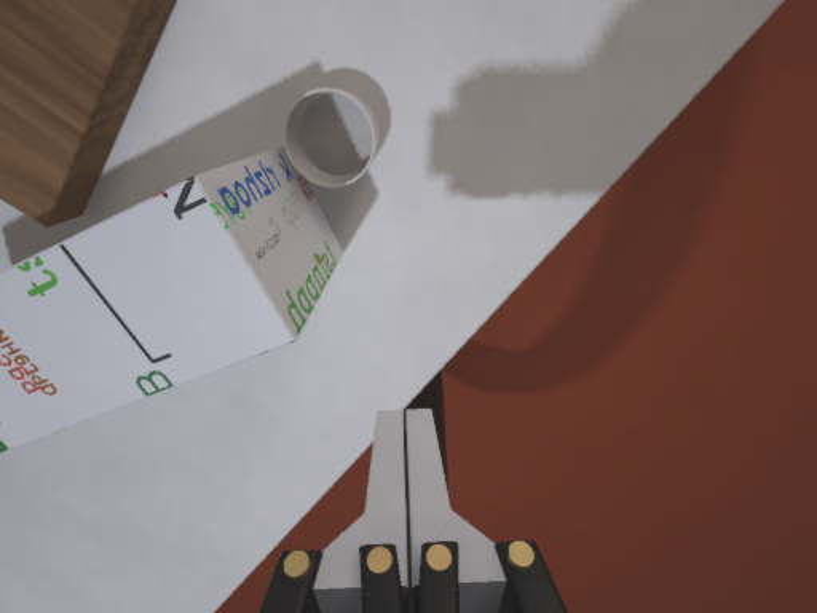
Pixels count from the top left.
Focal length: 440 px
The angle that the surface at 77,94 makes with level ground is 0°.
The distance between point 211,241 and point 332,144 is 10.0 cm.
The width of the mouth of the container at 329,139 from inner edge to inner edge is 3.9 cm.
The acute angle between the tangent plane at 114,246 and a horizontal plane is 0°.
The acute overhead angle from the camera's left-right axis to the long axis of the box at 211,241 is 23°.
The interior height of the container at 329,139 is 2.1 cm.
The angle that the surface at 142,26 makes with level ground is 90°.
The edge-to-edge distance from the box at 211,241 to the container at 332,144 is 0.4 cm.
